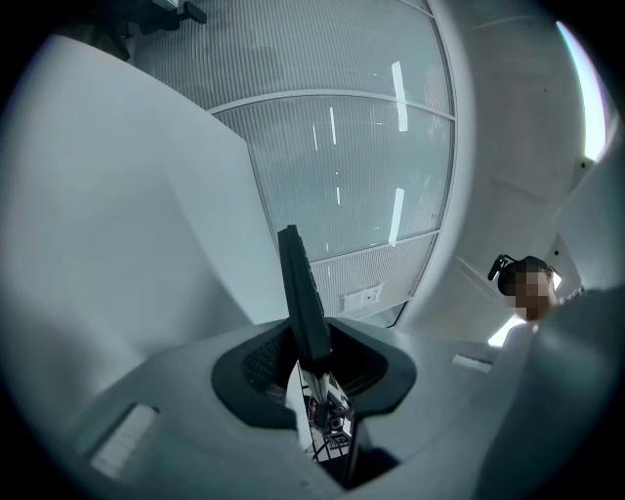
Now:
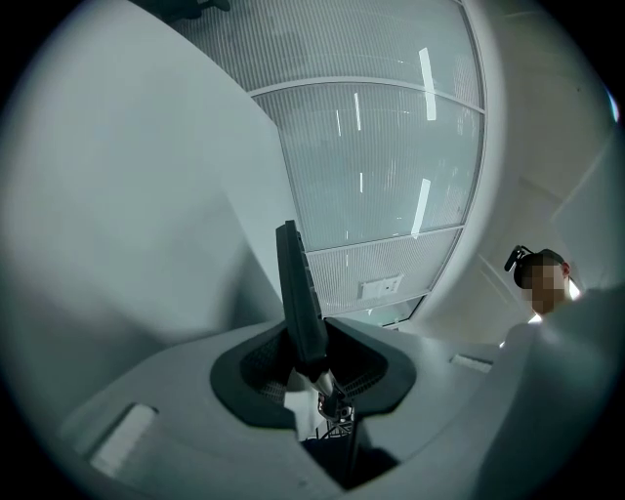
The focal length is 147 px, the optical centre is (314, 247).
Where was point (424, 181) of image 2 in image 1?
[398, 190]
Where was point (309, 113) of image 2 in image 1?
[284, 126]
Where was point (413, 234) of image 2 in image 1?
[391, 243]
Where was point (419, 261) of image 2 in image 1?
[399, 269]
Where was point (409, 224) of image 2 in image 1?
[386, 233]
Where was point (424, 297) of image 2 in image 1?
[406, 303]
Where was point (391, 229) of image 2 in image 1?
[369, 239]
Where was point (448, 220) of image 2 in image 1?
[424, 226]
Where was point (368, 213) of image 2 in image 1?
[345, 225]
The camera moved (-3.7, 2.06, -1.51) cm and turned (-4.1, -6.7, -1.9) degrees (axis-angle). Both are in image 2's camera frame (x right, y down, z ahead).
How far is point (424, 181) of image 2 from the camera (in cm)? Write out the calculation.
In image 1: (398, 190)
Lens distortion: too large to triangulate
Estimated depth ≈ 88.2 cm
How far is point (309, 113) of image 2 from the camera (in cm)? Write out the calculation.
In image 1: (284, 126)
Lens distortion: too large to triangulate
Estimated depth ≈ 63.2 cm
